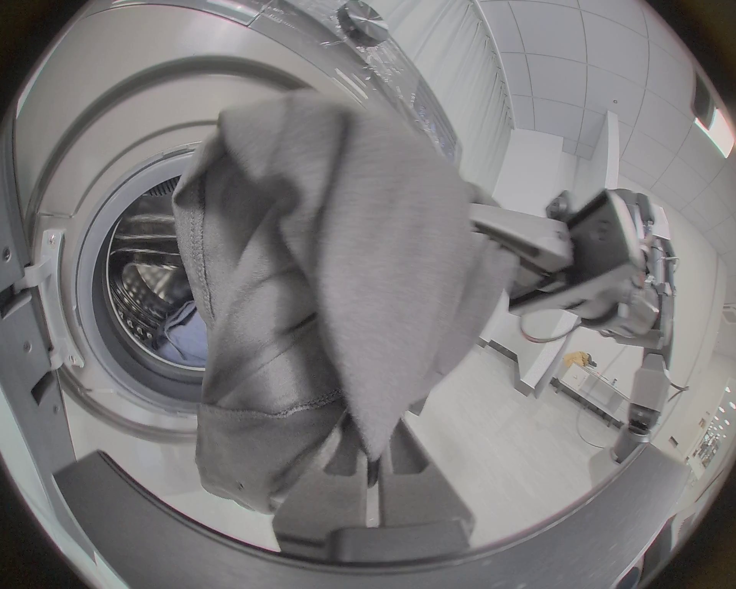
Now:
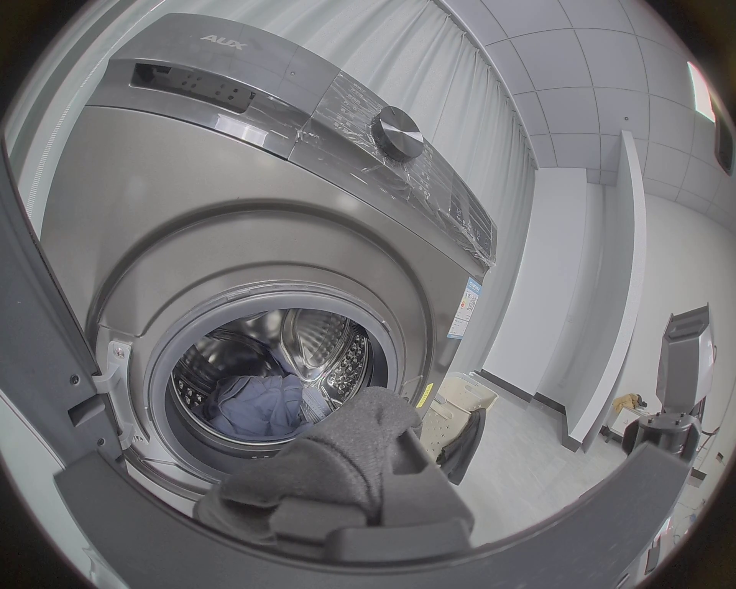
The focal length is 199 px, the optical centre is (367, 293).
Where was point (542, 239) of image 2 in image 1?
[508, 196]
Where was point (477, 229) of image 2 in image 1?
[441, 135]
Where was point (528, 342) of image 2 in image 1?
hidden
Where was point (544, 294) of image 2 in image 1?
hidden
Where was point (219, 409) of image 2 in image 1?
[166, 337]
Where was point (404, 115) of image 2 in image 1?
[371, 9]
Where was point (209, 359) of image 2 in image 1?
[160, 295]
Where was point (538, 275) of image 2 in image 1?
hidden
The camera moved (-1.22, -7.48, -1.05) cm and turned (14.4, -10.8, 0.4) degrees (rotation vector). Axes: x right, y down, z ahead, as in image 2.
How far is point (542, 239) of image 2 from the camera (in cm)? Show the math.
Same point in image 1: (508, 196)
Lens distortion: too large to triangulate
Estimated depth ≈ 184.0 cm
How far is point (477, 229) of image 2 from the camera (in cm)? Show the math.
Same point in image 1: (441, 135)
Lens distortion: too large to triangulate
Estimated depth ≈ 28.1 cm
